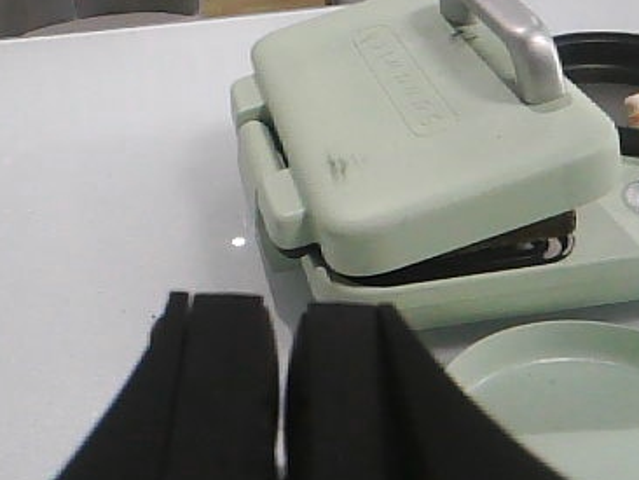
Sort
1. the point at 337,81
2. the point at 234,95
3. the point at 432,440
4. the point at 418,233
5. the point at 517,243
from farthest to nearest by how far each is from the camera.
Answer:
the point at 234,95 > the point at 337,81 > the point at 517,243 > the point at 418,233 > the point at 432,440

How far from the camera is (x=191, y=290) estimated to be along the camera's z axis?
21.12 inches

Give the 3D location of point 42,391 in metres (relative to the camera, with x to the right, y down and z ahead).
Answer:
(-0.149, 0.081, 0.469)

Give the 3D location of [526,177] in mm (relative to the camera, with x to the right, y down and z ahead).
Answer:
(103, -32, 429)

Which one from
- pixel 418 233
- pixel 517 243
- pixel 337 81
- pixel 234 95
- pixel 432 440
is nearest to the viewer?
pixel 432 440

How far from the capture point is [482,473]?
76mm

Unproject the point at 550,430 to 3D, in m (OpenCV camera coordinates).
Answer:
(0.115, 0.093, 0.442)

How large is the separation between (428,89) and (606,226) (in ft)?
0.414

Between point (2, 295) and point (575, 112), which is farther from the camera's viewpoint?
point (2, 295)

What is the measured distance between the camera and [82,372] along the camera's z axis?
18.95 inches

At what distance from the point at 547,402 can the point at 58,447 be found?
0.249 metres

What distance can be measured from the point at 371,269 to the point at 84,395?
6.66 inches

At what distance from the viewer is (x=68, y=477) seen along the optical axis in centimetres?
7.7

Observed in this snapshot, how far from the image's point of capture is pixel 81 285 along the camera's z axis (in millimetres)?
544

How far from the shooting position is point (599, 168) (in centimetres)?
43.7

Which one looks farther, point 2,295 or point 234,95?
point 234,95

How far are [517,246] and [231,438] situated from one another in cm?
40.5

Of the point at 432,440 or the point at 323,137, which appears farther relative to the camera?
the point at 323,137

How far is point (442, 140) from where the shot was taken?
45.9 cm

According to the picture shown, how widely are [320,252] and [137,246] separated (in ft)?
0.534

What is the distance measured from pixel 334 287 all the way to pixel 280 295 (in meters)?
0.087

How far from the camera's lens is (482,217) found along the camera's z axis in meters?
0.435

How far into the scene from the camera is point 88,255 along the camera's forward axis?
22.39 inches
